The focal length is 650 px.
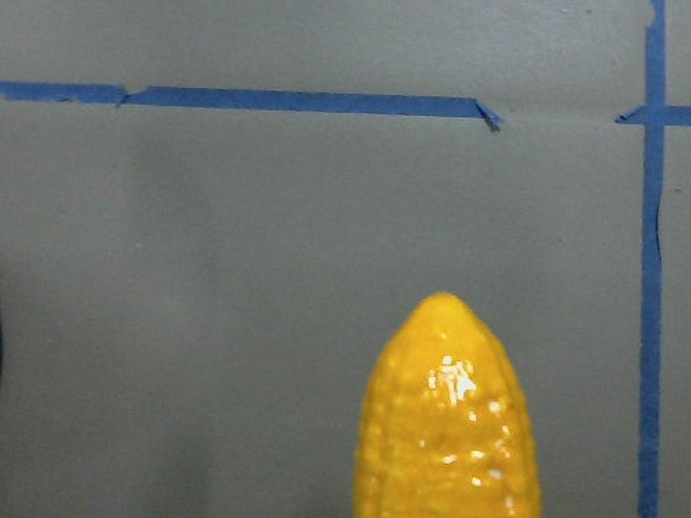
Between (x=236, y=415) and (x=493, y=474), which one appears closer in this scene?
(x=493, y=474)

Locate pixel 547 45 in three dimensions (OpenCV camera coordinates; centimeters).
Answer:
(10.4, -11.0, 32.4)

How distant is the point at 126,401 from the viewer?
338 mm

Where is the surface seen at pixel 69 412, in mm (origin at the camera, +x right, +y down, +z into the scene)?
(-140, 78, 340)

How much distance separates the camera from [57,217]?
345 mm

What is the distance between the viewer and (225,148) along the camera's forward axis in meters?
0.34

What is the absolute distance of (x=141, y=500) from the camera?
0.34 m

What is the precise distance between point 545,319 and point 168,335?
0.19 m

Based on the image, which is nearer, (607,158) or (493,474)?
(493,474)

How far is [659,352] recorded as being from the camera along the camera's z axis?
1.024 feet

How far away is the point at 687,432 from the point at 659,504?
3.8cm

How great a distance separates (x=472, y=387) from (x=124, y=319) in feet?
0.80

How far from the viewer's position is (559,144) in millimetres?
321

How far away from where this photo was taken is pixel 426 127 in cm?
32.8

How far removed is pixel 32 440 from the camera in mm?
341

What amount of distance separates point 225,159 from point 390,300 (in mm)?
112

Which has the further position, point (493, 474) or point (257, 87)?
point (257, 87)

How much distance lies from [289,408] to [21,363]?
14.0 cm

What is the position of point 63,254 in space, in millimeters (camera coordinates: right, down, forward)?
(-145, -2, 344)

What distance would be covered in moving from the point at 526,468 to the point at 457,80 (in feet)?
0.77

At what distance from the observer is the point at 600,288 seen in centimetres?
31.6
